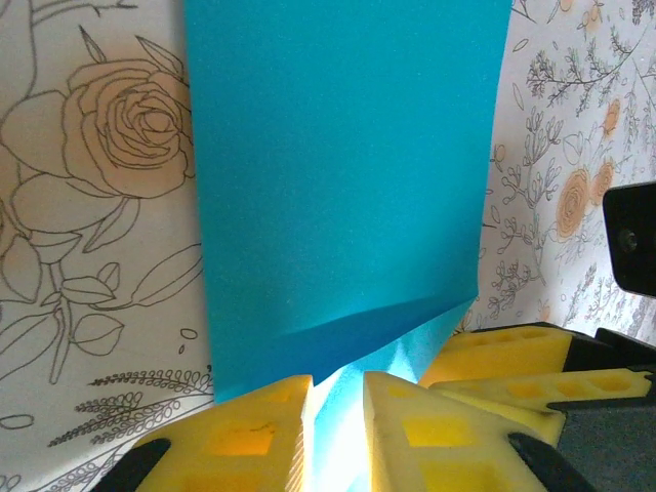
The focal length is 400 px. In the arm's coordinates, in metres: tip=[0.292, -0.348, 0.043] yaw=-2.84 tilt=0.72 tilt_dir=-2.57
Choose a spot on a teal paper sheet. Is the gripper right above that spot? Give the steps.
Teal paper sheet: pixel (344, 112)
Going straight down, the gripper lands at: (283, 353)
Offset right in the image ≈ 0.021 m
Offset up in the image ≈ 0.064 m
Image right, in the arm's axes = (cos(yaw), sin(yaw)) = (cos(-2.84), sin(-2.84)) = (-0.955, -0.297)
Image up, in the arm's axes = (-sin(yaw), cos(yaw)) = (0.297, -0.955)
Move = offset right × image right + offset up × image up = 0.021 × (-0.955, -0.297) + 0.064 × (0.297, -0.955) = (-0.001, -0.067) m
Target = tip + move = (0.292, -0.348) + (-0.001, -0.067) = (0.291, -0.415) m
Length of the move = √((-0.001)² + (-0.067)²) = 0.067 m
Lined up (within 0.02 m)? 0.067 ≥ 0.02, so no
